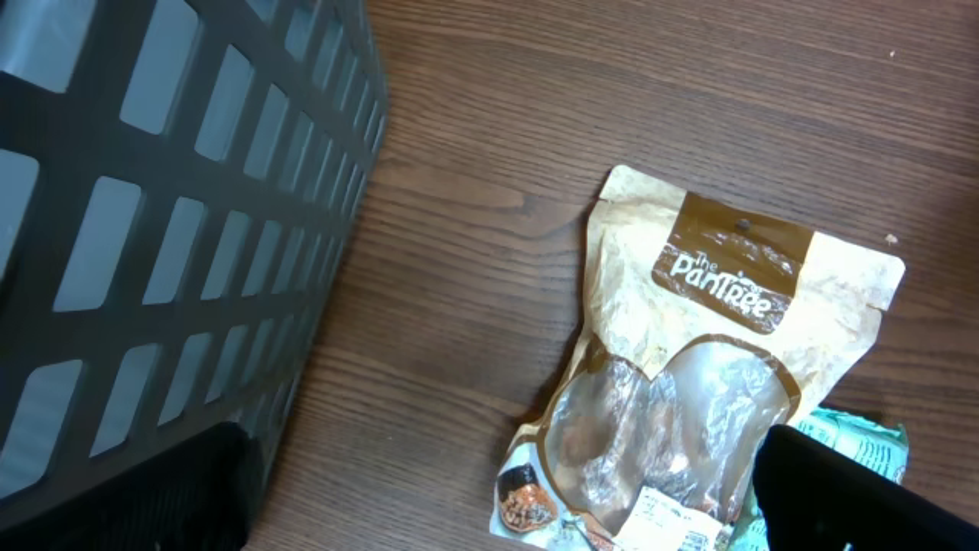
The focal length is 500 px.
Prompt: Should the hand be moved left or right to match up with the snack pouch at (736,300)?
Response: My answer: right.

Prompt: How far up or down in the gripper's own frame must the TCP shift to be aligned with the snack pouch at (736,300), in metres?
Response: Shift 0.053 m down.

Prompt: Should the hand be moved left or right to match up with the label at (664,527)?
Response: My answer: right.

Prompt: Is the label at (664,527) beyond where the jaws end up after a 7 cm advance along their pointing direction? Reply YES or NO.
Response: YES

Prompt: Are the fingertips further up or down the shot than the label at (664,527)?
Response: In the shot, the fingertips appear further up.

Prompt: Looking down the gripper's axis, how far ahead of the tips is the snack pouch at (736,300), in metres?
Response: 0.157 m from the fingertips.

